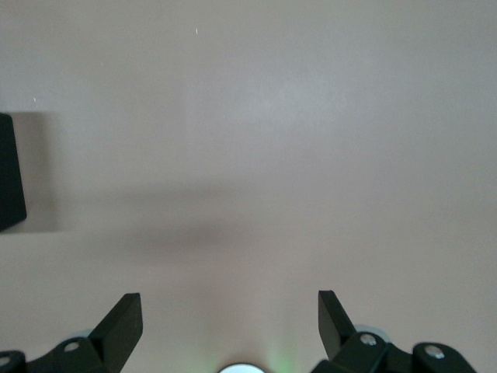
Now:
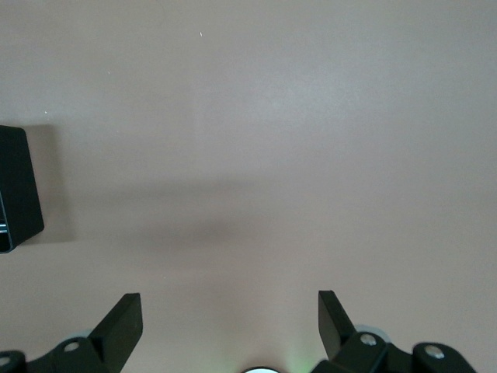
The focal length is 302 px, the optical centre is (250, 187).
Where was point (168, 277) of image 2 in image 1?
[152, 271]
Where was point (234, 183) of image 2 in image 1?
[223, 179]
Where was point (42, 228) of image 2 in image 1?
[24, 218]
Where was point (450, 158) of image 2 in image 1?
[430, 164]
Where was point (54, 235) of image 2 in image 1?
[37, 226]
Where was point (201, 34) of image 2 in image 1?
[197, 31]
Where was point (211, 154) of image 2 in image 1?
[201, 149]
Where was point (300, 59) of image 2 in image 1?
[293, 61]
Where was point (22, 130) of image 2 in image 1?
[9, 116]
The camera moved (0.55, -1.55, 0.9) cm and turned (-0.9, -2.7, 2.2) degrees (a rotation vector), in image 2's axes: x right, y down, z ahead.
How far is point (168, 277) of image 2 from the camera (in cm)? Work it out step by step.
Same point in image 1: (152, 271)
Lens distortion: small
Corrected for the turn = (152, 271) rotated by (0.9, 2.7, -2.2) degrees = (171, 268)
Parallax in y = 268 − 277 = -9 px, too small to triangulate
Estimated depth ≈ 66.5 cm
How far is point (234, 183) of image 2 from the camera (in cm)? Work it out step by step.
Same point in image 1: (223, 179)
Lens distortion: small
Corrected for the turn = (223, 179) rotated by (0.9, 2.7, -2.2) degrees = (237, 175)
Parallax in y = 175 − 183 = -8 px, too small to triangulate
Estimated depth ≈ 62.1 cm
